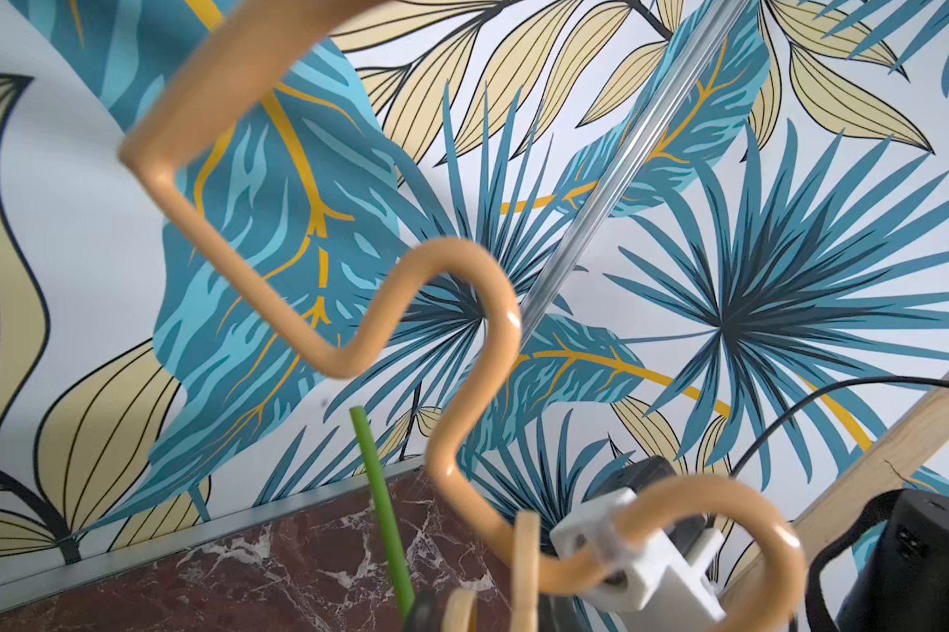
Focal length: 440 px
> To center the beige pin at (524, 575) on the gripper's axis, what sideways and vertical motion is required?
7 millimeters to the right, then 11 millimeters up.
